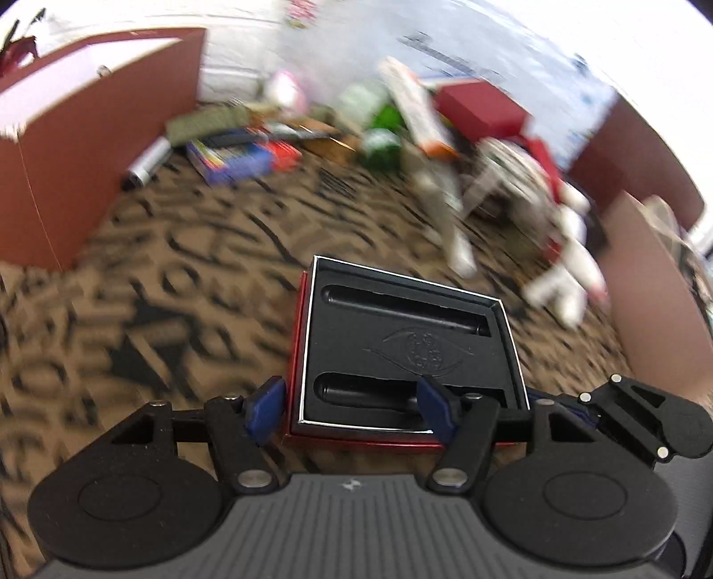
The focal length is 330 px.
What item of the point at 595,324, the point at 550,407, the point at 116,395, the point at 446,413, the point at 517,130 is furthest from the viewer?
the point at 595,324

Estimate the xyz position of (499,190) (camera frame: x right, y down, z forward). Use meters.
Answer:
(0.135, -0.102, 0.271)

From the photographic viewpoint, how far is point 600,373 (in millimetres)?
259

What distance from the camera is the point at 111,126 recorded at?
0.524 feet

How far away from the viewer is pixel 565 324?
0.882ft

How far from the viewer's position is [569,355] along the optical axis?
0.257 meters

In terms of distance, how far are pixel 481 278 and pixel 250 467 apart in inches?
10.32

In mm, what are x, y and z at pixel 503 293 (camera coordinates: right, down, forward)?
(136, -7, 277)

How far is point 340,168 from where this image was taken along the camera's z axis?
319 millimetres

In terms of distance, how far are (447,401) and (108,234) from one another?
23.6 centimetres

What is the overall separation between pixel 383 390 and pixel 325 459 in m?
0.049

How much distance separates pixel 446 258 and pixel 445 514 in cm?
25.1

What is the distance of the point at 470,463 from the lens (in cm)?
6.5

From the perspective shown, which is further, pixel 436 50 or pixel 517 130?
pixel 436 50

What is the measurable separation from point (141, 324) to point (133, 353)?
1.9cm

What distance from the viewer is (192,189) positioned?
238 mm

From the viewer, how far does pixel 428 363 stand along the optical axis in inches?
6.18

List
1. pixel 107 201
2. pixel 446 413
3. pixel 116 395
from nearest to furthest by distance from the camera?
1. pixel 446 413
2. pixel 116 395
3. pixel 107 201

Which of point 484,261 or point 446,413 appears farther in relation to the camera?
point 484,261

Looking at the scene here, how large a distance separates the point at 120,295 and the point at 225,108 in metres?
0.186

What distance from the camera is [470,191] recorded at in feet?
0.930

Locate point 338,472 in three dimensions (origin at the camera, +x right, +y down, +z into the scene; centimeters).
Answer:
(-0.7, 8.7, 15.3)

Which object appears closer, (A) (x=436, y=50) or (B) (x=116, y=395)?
(B) (x=116, y=395)
